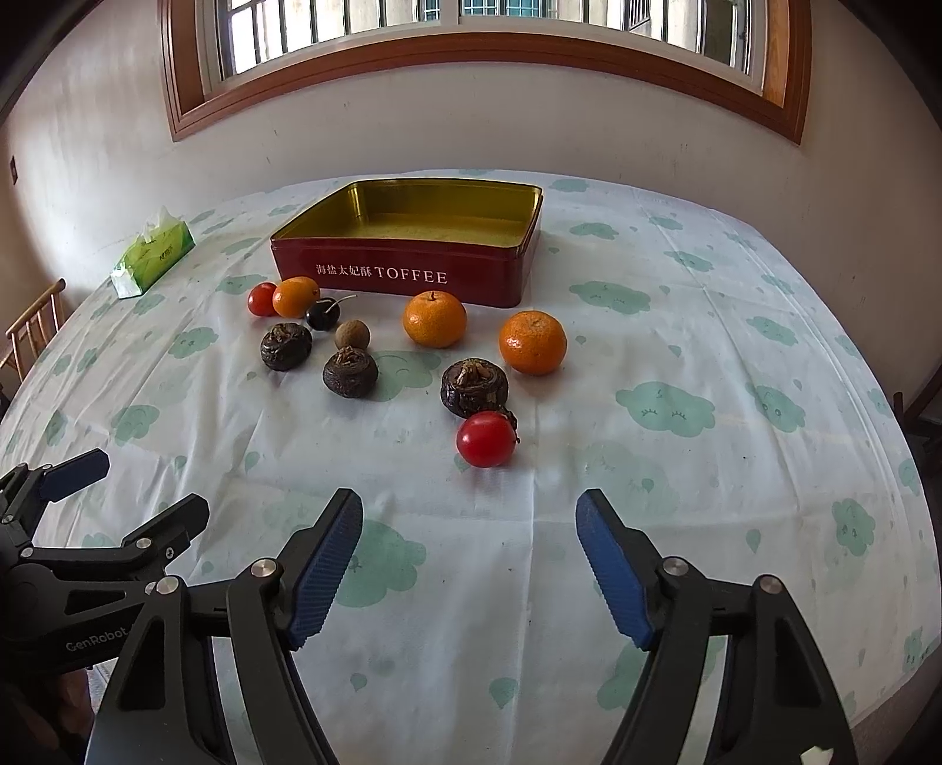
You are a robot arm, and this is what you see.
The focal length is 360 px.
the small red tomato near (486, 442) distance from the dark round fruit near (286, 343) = 15 cm
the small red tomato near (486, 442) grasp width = 3 cm
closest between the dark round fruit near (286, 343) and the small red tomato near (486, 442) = the small red tomato
